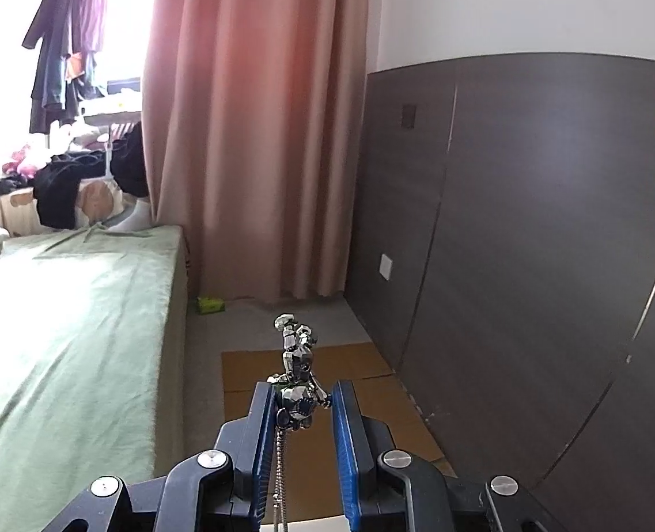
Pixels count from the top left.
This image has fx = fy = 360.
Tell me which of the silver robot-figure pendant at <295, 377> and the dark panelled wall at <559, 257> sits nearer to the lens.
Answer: the silver robot-figure pendant
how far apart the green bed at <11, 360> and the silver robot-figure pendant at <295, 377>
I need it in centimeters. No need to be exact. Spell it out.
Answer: eighty-four centimetres
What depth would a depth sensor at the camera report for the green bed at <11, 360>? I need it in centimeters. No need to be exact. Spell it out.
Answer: fifty-five centimetres
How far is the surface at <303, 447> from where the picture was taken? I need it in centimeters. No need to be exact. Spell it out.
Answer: one hundred centimetres
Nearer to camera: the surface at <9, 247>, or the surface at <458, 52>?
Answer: the surface at <458, 52>
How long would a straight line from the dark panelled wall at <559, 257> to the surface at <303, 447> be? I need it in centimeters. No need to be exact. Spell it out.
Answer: eighty-nine centimetres
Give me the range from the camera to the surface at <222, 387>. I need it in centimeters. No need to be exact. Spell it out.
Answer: one hundred twenty centimetres
